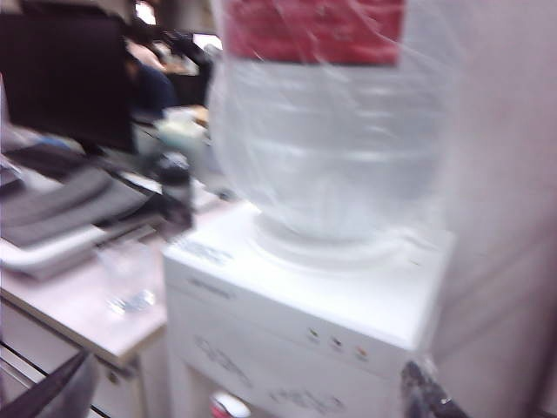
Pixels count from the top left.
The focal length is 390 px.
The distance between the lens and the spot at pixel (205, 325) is 18.2 inches.
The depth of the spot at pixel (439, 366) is 26.2 inches.
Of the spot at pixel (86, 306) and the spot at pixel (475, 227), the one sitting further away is the spot at pixel (86, 306).
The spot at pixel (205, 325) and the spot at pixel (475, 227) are 15.7 inches apart.
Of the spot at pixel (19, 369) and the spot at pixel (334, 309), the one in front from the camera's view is the spot at pixel (334, 309).
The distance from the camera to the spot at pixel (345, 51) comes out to 13.1 inches.
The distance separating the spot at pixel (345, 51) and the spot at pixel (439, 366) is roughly 22.0 inches.
